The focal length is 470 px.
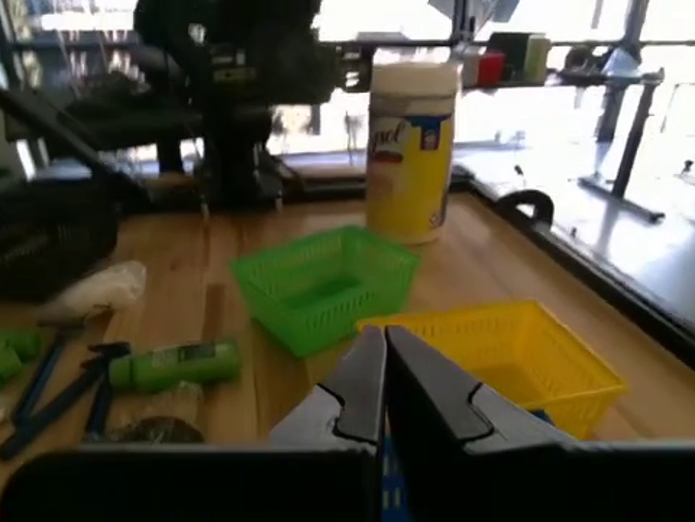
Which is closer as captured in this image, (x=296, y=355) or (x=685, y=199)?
(x=296, y=355)

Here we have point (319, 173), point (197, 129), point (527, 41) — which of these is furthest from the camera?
point (527, 41)

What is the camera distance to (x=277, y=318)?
0.397 meters

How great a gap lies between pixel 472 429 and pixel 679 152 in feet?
14.878

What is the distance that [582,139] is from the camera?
3.762 metres

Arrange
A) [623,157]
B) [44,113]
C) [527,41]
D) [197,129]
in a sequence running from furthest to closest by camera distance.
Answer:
[623,157] > [527,41] > [197,129] > [44,113]

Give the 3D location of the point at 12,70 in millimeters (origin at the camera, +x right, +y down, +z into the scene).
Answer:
(-2131, -1209, 2934)

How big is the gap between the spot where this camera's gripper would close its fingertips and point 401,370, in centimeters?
2.6

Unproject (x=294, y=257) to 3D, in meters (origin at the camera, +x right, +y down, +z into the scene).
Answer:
(-0.053, -0.004, 0.473)

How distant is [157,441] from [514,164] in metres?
3.692

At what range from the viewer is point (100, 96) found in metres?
0.964

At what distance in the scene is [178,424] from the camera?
0.313 metres

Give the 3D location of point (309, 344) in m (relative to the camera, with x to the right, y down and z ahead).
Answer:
(-0.032, 0.070, 0.394)

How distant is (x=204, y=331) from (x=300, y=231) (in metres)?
0.240

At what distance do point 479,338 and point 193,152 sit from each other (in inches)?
33.16

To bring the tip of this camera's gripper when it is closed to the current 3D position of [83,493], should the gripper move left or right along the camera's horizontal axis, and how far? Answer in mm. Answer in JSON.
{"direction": "left", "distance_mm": 30}

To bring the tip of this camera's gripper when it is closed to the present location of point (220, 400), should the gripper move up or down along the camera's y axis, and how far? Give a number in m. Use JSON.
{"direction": "down", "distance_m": 0.088}

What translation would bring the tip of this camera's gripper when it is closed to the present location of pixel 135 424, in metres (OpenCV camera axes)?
(-0.158, 0.095, 0.214)

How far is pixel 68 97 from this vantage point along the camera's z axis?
0.961 meters

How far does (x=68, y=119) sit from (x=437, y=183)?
0.546m

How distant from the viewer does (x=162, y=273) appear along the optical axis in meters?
0.533

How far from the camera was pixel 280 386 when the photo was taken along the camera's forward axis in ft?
1.218

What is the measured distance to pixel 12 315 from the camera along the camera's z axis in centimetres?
45.2

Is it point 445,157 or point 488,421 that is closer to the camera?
point 488,421

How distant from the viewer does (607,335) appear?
434mm

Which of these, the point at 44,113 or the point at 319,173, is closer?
the point at 44,113

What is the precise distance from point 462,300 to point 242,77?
318 mm
